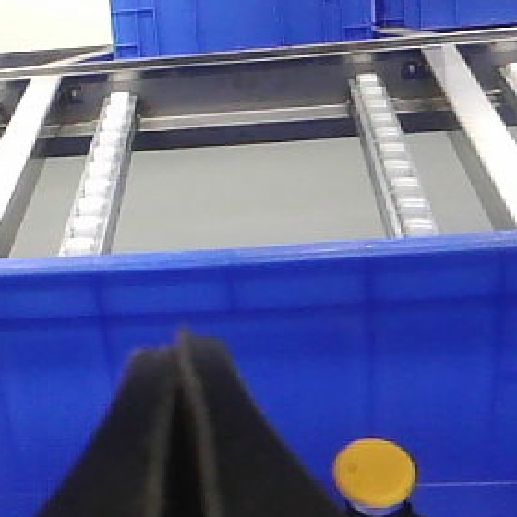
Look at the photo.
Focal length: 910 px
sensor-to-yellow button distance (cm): 44
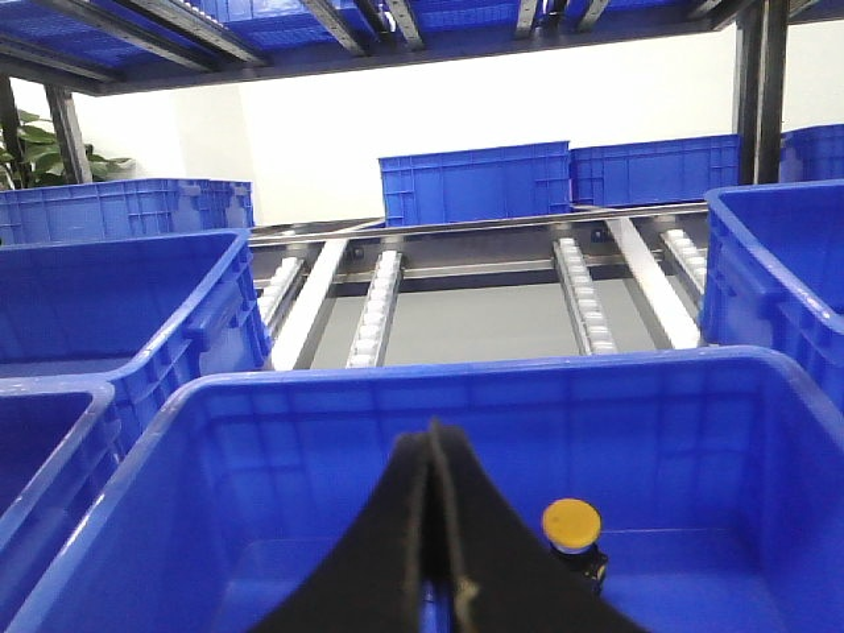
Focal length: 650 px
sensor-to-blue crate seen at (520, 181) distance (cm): 150
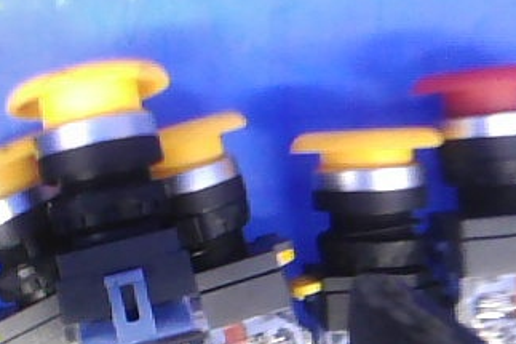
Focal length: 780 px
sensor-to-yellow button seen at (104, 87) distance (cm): 17
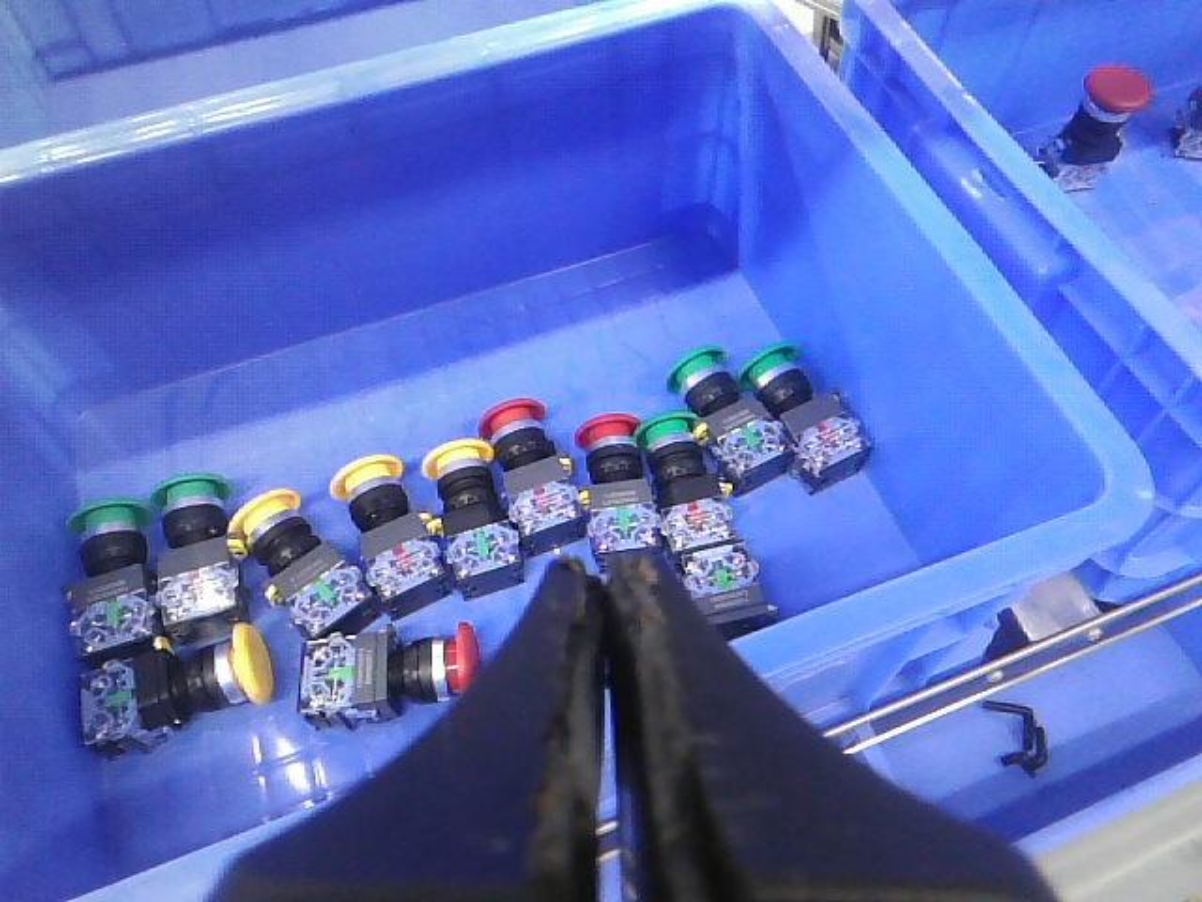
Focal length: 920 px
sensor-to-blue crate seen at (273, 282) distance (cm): 50
